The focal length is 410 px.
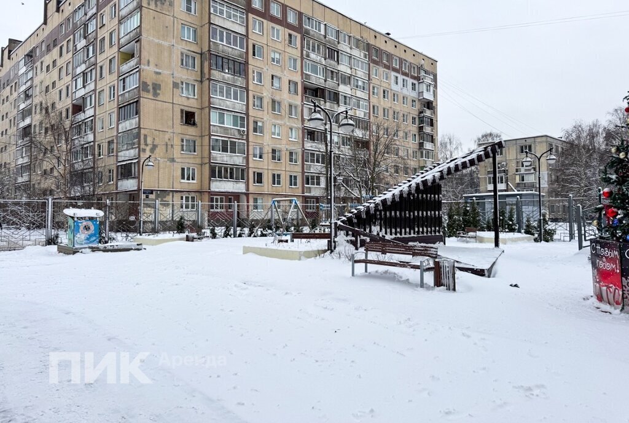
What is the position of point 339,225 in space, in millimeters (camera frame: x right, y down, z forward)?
(807, 438, 12828)

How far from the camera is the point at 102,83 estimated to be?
4112 cm

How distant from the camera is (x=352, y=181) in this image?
34.1 meters

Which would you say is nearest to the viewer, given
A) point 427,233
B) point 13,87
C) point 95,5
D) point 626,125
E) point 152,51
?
point 626,125

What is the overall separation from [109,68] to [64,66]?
1387 centimetres

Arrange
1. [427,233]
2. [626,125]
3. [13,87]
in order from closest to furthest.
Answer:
[626,125] < [427,233] < [13,87]

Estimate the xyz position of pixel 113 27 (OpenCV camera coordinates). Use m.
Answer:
(-19.70, -17.95, 39.66)

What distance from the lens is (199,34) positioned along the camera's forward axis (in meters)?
39.7

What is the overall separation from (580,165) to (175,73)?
148 ft

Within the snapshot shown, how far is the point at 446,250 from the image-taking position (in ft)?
42.9

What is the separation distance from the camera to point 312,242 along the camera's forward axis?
1511cm

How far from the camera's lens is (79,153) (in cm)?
4394

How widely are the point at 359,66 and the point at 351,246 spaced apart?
156 feet

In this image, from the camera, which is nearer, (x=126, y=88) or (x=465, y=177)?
(x=126, y=88)

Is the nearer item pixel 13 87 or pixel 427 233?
pixel 427 233

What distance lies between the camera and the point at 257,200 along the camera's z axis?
139 feet

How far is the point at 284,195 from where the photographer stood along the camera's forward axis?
4488 centimetres

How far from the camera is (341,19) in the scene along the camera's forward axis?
53.1m

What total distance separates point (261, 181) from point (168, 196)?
9.99m

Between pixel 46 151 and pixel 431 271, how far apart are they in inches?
1581

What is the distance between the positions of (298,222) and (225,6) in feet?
87.8

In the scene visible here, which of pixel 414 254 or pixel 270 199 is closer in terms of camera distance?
pixel 414 254

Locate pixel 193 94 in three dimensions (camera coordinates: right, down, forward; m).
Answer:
(-11.71, -11.29, 39.09)
